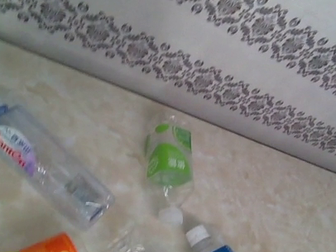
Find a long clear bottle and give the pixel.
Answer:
[43,167]

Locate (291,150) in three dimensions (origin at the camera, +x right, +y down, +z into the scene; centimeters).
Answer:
(27.8, 5.4, 71.3)

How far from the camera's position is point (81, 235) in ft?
1.269

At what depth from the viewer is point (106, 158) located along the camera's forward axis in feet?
1.489

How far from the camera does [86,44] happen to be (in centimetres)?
47.5

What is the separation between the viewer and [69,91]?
0.475 meters

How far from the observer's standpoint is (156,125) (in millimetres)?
481

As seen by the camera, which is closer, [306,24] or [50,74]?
[306,24]

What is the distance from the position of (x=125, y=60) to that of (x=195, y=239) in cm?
28.0

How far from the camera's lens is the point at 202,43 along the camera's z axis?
0.469 meters

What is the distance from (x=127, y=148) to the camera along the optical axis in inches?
18.92

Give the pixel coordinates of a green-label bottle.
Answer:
(168, 160)

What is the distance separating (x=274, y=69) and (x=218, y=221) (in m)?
0.256

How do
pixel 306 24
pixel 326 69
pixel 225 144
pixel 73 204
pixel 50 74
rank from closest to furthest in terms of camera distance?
pixel 73 204 → pixel 306 24 → pixel 50 74 → pixel 326 69 → pixel 225 144

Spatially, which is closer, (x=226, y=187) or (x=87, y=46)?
(x=87, y=46)

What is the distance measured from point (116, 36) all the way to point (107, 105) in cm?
10.2

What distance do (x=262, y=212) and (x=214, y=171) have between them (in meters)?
0.120

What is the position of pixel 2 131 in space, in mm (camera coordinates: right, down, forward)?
(-172, 7, 349)

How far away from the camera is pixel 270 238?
1.810 feet
